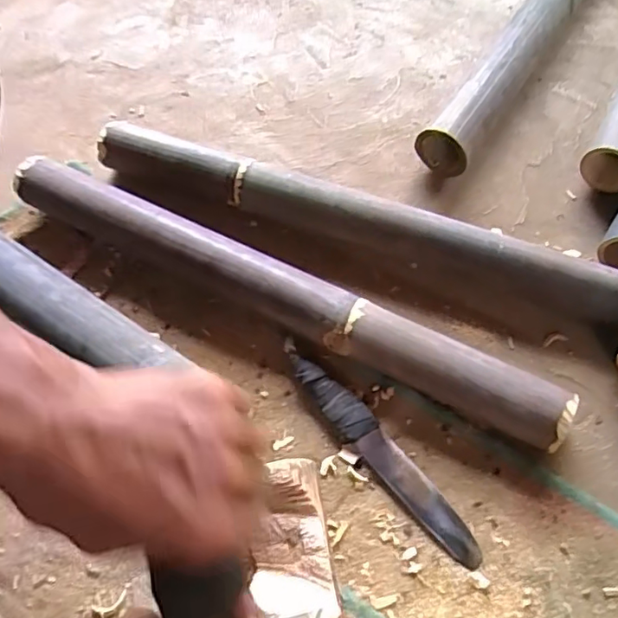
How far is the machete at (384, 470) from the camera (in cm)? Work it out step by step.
Endpoints: (285, 345), (478, 568)
Actual span ≈ 29.5 cm
Span in the image = √((478 − 285)² + (568 − 345)²) = 295 px
Focal length ≈ 550 px
Depth = focal length × actual span / span in the image = 550 × 29.5 / 295 = 55.0 cm
